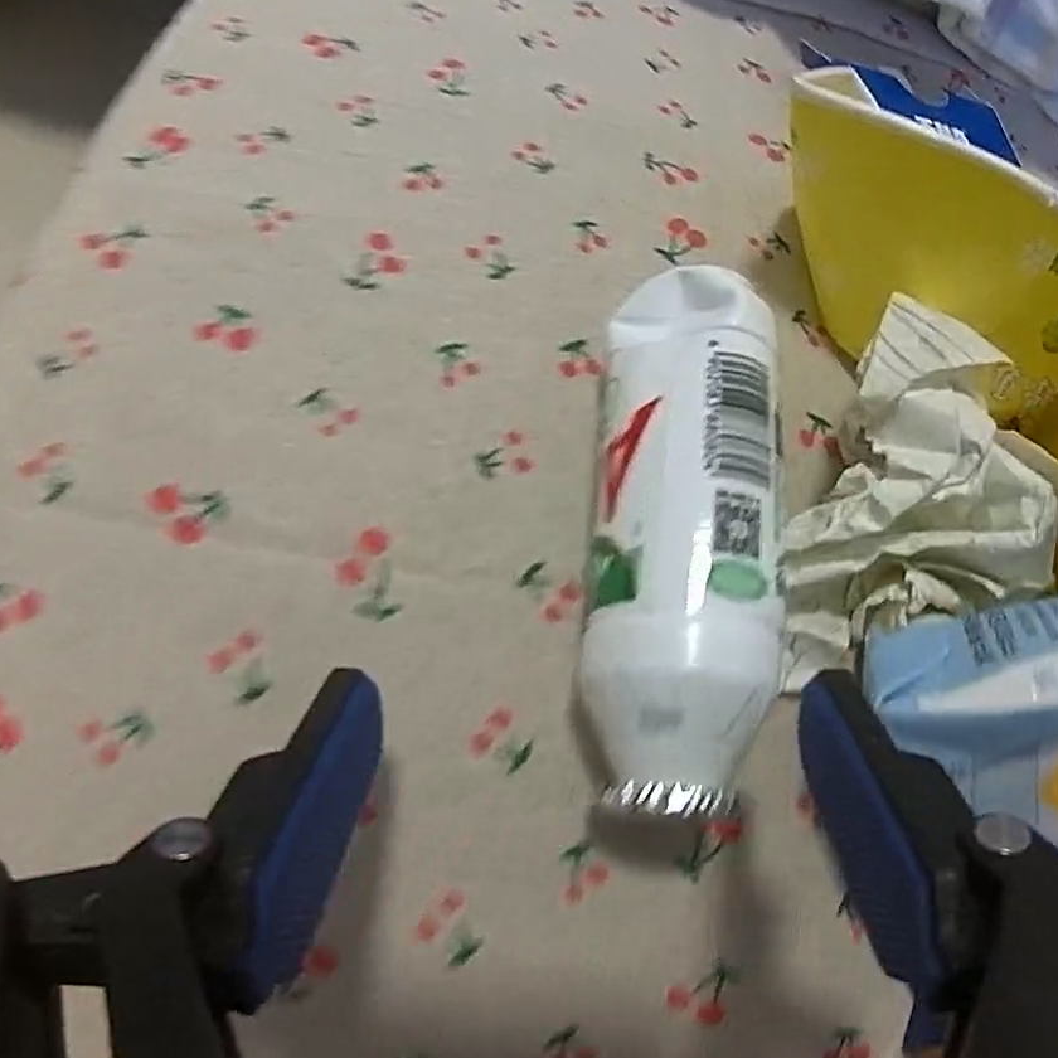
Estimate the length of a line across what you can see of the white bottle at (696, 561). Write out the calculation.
Actual size ~ 3.6 cm
Edges: (588, 552), (779, 569)
Apparent size = sqrt((779 - 588)**2 + (569 - 552)**2) = 192 px
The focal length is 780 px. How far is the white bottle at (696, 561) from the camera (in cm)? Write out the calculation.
Distance = focal length * actual size / apparent size = 780 * 3.6 / 192 = 14.6 cm
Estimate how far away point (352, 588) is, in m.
0.15
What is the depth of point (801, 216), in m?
0.20
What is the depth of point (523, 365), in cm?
18.2
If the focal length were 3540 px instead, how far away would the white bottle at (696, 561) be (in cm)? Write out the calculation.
Distance = focal length * actual size / apparent size = 3540 * 3.6 / 192 = 66.4 cm
